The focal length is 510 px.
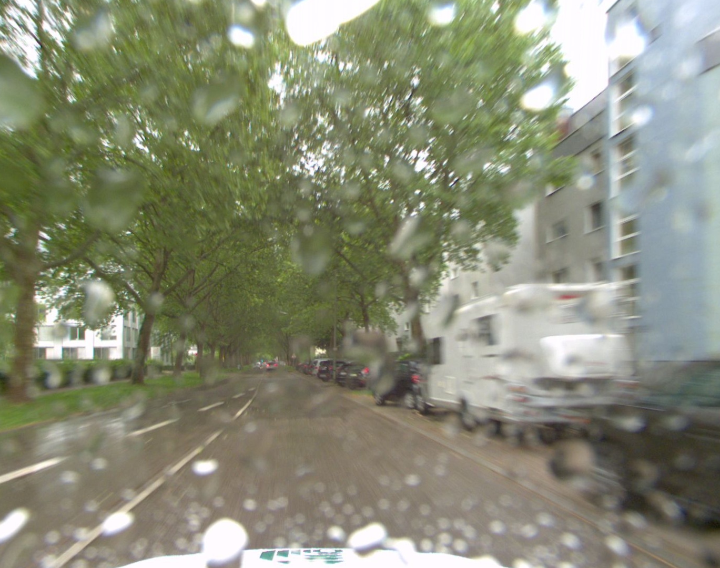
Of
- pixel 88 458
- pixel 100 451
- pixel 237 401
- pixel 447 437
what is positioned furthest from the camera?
pixel 237 401

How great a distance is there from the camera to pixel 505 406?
8926 millimetres

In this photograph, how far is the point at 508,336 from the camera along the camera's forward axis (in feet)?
29.5

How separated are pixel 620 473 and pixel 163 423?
10.9 meters

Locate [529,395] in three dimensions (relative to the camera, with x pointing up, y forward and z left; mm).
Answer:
(-1726, 8103, -2556)

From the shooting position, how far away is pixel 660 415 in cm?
471

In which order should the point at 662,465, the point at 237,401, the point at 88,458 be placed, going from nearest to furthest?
the point at 662,465 → the point at 88,458 → the point at 237,401

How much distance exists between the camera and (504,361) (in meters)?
9.04

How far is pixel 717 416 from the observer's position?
4.13 metres

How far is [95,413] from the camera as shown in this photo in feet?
54.4

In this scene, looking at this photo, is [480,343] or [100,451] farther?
[480,343]

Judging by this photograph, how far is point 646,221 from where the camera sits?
23480mm

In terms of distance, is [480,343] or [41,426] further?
[41,426]

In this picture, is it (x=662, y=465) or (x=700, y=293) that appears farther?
(x=700, y=293)

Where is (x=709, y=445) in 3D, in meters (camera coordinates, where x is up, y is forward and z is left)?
(-1.25, 4.17, -2.65)

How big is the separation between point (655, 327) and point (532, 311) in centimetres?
1605

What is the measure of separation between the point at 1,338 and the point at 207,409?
1624 inches

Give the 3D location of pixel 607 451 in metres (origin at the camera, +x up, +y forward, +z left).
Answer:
(-1.66, 5.25, -2.42)

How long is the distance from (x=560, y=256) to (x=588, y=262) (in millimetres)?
2603

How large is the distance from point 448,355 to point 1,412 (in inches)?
511

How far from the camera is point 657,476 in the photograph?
464 cm

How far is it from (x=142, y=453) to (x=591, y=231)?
85.7 ft

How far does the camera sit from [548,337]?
9122 millimetres
